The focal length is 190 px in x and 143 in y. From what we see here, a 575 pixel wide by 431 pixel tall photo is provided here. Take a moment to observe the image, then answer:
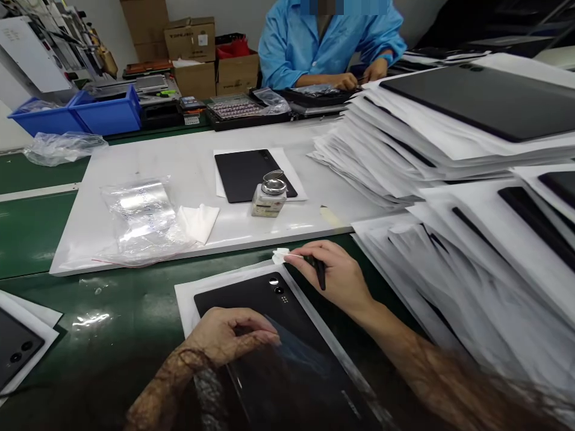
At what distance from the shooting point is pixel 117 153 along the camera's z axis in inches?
17.63

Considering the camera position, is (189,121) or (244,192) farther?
(189,121)

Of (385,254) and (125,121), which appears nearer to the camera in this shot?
(385,254)

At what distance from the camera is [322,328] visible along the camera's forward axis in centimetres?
34.1

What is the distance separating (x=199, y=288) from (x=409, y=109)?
0.499 meters

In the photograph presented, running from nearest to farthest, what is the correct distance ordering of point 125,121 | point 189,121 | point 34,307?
point 34,307, point 125,121, point 189,121

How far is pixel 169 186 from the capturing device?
398 millimetres

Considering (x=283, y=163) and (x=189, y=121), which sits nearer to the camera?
(x=283, y=163)

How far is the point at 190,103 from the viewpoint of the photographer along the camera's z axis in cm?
75.4

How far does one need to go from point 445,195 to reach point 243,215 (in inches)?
10.60

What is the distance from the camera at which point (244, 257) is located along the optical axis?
37.0 cm

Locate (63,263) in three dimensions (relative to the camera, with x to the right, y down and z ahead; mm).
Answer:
(-384, 122, 220)

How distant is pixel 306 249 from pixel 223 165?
352 mm

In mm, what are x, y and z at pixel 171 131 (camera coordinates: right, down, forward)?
(-415, -433, 621)

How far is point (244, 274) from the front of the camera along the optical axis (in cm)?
33.8

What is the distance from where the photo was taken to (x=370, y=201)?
1.694 ft

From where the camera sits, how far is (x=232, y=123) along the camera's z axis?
625mm

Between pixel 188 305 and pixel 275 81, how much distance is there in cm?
125.1

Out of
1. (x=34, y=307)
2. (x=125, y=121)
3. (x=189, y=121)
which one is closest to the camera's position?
(x=34, y=307)

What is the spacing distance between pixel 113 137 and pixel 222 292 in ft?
2.657

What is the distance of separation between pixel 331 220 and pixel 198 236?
0.874 feet

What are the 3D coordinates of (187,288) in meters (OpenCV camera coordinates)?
(-0.159, 0.165, 0.290)

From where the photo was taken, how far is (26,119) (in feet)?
1.063
